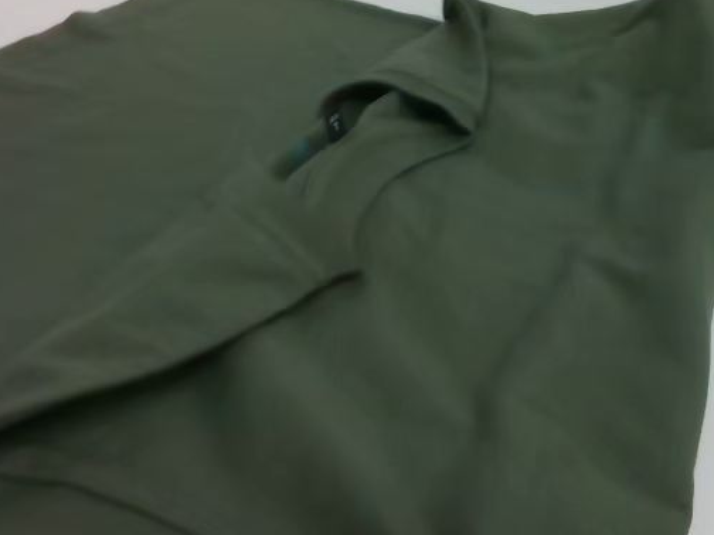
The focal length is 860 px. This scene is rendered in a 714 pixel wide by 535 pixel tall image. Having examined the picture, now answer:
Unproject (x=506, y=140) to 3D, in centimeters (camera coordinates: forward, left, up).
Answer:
(45.1, -7.8, 6.6)

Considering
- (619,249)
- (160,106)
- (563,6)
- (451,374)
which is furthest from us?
(563,6)

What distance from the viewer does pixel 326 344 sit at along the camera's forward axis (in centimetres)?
30.2

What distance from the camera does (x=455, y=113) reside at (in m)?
0.461

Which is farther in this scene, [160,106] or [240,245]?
[160,106]

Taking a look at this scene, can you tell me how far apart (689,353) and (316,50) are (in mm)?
326

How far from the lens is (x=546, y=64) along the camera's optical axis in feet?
1.726

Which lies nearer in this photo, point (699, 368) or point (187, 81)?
point (699, 368)

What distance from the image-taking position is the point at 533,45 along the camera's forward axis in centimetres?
54.6

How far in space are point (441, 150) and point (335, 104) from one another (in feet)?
0.238

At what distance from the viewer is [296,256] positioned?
1.117 feet

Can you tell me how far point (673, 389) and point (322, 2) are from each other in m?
0.421

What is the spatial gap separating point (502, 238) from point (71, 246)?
7.04 inches

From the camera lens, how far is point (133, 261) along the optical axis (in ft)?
1.118

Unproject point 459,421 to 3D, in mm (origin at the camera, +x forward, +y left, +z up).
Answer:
(275, -33, -49)

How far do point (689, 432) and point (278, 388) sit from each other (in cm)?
13.3

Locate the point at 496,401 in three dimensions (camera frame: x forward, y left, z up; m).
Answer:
(0.284, -0.046, -0.044)

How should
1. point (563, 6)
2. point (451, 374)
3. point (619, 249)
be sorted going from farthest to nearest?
1. point (563, 6)
2. point (619, 249)
3. point (451, 374)

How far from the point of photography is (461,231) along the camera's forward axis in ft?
1.227

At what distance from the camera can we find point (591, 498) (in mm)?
252

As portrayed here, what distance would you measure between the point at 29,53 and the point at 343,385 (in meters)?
0.325

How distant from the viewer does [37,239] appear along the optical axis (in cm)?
35.3

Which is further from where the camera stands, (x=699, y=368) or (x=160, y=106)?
(x=160, y=106)
